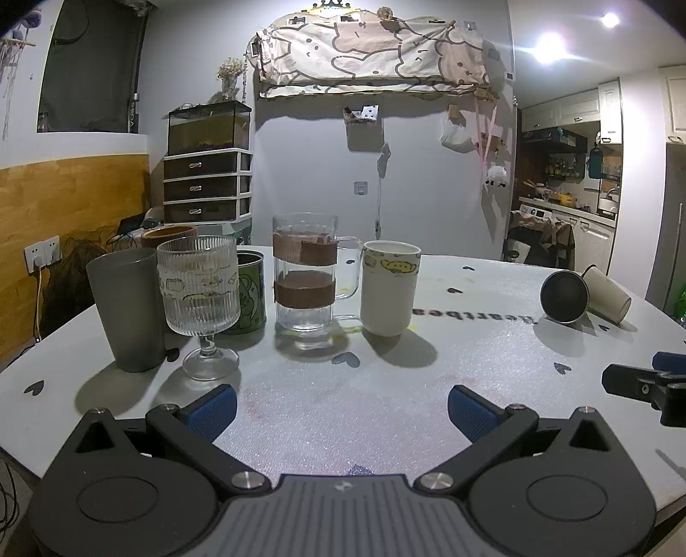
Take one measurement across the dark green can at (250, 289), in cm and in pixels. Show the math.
Physical size ≈ 9.9 cm
Opposite edges: (243, 332), (258, 251)
Apparent size = √((258 - 243)² + (332 - 251)²) = 82 px
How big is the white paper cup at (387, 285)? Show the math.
Physical size ≈ 11.0 cm
Opposite edges: (382, 336), (393, 241)
Apparent size = √((393 - 382)² + (336 - 241)²) = 96 px
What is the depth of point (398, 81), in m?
1.01
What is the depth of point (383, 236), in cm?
132.9
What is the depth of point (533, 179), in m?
2.93
